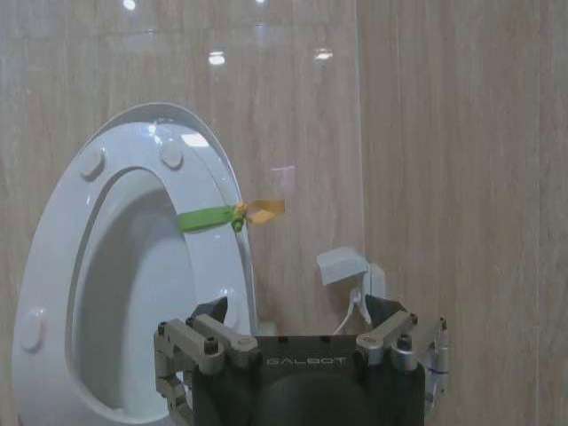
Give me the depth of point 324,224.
Around 74.7 cm.
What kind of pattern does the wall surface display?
A beige wood-grain pattern
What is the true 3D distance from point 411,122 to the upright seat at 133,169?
Approximately 52.2 cm.
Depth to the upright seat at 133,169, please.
Looks like 46.5 cm.
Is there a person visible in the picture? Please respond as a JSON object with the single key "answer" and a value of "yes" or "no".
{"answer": "no"}
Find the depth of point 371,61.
Approximately 74.3 cm.
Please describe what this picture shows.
The picture shows a white toilet with its seat raised and a green and yellow strip tied to it, set against a wood-grained wall, with a robot's black gripper at the bottom of the view.
